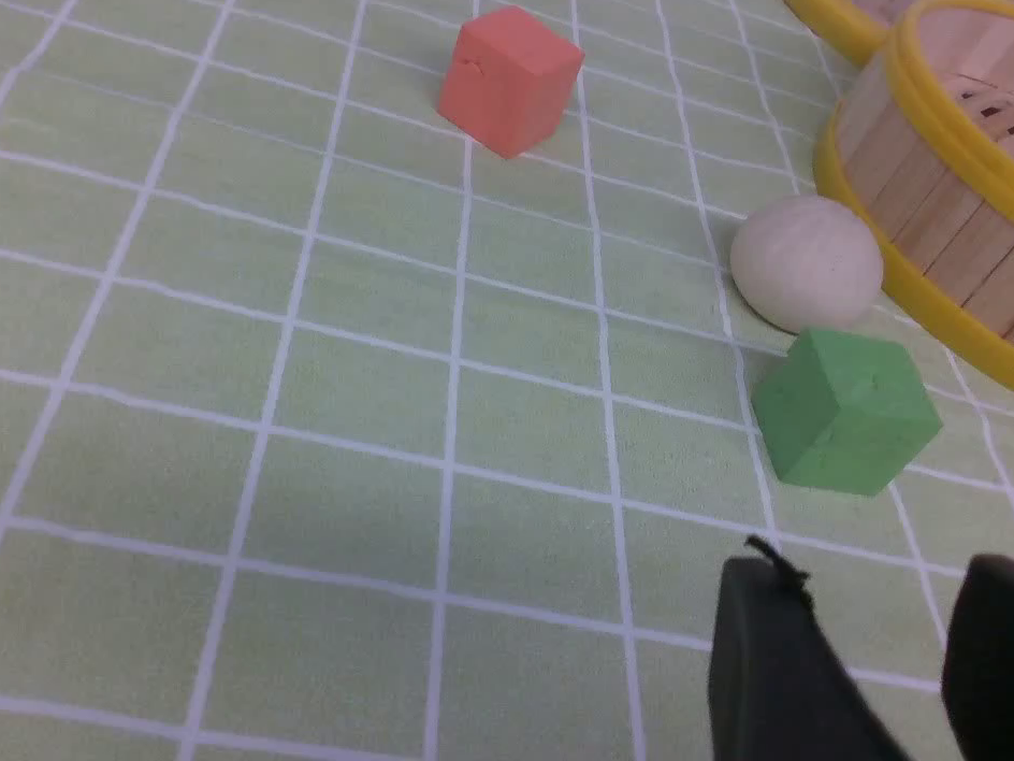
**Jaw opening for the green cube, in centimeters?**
5.6cm

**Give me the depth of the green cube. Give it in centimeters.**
27.4cm

